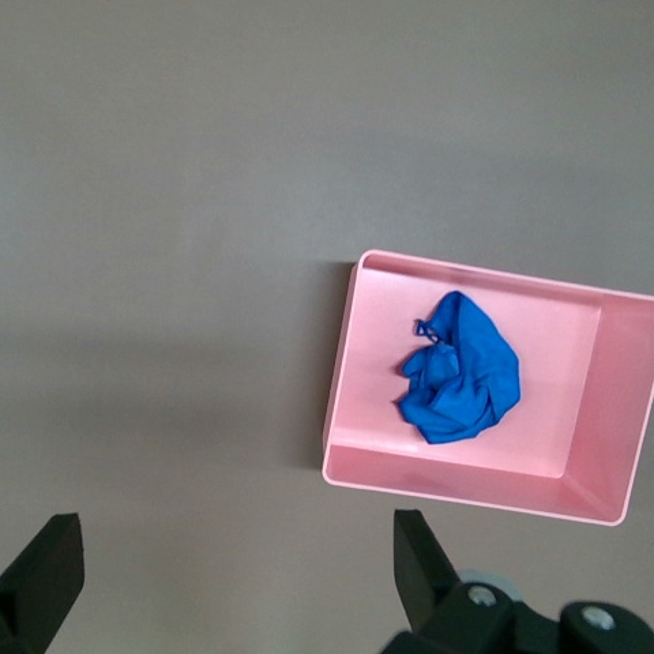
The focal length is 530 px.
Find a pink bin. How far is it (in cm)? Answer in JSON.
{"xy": [562, 455], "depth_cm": 64.5}
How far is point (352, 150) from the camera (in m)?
0.61
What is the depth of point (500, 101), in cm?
60.1
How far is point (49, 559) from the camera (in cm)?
12.7
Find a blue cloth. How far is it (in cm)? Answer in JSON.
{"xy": [465, 384], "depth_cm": 59.2}
